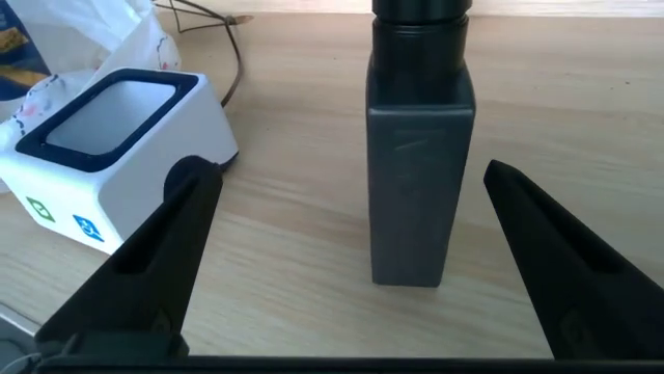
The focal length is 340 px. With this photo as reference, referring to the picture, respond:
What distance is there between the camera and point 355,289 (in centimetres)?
16.5

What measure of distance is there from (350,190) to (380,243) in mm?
79

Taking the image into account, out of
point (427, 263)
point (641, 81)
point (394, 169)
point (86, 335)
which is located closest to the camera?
point (86, 335)

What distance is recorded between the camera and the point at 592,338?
0.230 feet

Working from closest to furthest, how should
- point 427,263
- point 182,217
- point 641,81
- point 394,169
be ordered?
point 182,217
point 394,169
point 427,263
point 641,81

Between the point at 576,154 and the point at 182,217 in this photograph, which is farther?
the point at 576,154

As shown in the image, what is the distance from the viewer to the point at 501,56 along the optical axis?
344 millimetres

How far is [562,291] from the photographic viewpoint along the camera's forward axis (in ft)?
0.261

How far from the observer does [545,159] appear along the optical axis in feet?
0.749

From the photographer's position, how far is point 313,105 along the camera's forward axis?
12.39 inches

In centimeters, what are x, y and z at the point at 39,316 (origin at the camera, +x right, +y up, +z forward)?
(-14.8, -6.6, 17.2)

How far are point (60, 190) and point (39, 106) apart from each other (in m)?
0.132

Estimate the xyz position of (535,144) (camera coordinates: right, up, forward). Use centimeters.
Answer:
(14.7, 3.0, 24.1)

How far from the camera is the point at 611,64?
0.307 meters

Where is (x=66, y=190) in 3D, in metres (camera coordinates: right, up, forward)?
(-0.118, -0.001, 0.151)

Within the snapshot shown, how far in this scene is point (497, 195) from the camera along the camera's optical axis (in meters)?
0.113

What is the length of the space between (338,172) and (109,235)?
13.8cm

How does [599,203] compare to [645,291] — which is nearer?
[645,291]

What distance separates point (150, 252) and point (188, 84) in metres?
0.148

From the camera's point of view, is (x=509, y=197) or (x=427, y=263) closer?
(x=509, y=197)

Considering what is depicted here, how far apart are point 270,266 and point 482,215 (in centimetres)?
12.3

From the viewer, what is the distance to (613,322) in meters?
0.065

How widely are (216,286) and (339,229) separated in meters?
0.073
